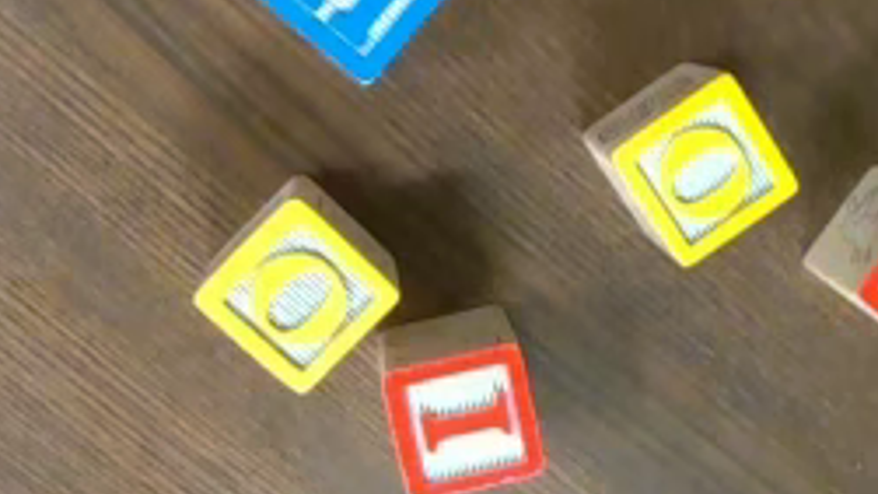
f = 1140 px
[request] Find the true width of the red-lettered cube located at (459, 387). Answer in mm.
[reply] 30 mm, roughly.
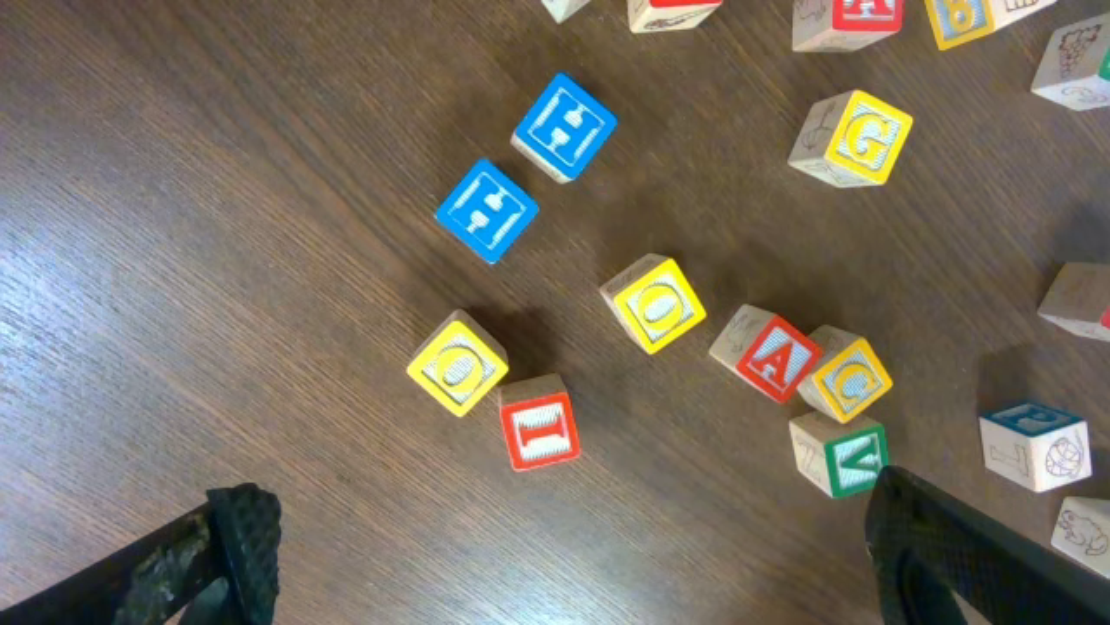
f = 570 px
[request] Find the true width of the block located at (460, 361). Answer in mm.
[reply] 33 mm, roughly.
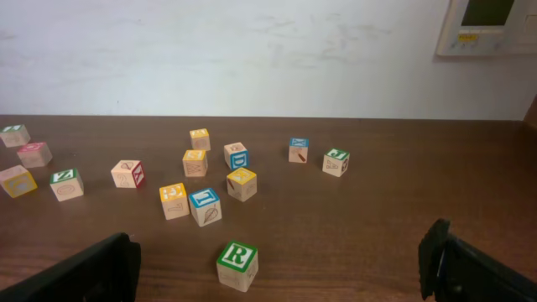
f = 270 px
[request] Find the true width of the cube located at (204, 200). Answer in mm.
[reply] 35 mm, roughly.
